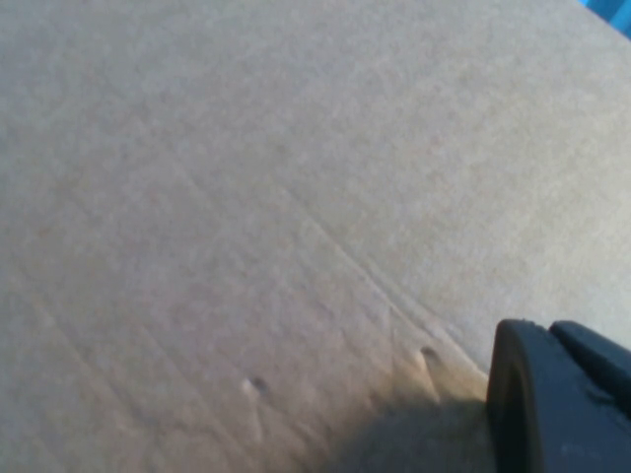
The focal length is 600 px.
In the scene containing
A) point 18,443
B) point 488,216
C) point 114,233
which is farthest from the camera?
point 488,216

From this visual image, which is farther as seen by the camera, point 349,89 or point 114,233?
point 349,89

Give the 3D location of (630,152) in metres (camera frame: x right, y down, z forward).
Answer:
(0.105, -0.030, 0.196)

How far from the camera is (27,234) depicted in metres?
0.134

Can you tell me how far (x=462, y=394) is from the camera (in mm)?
138

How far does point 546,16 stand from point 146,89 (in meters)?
0.155

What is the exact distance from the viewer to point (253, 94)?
172mm

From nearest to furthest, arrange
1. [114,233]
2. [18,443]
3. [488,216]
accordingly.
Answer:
1. [18,443]
2. [114,233]
3. [488,216]

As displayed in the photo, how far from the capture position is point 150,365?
0.125m

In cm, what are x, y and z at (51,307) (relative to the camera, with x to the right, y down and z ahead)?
(-5.4, 1.3, 12.6)

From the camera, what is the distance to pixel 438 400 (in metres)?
0.136

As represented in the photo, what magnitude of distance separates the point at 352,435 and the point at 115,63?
4.58 inches

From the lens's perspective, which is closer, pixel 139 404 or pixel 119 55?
pixel 139 404

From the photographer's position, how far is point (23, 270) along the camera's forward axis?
0.423 feet

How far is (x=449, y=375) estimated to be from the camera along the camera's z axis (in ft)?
0.458

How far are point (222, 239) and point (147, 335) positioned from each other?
0.030 metres

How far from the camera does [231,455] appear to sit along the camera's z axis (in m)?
0.119

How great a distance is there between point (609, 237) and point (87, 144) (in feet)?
0.479

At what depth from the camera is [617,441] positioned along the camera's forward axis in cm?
7.7

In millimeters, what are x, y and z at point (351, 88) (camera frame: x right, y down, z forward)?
(13, -48, 183)

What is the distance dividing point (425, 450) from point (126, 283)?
75 mm

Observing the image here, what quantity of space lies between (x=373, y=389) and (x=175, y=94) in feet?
0.312
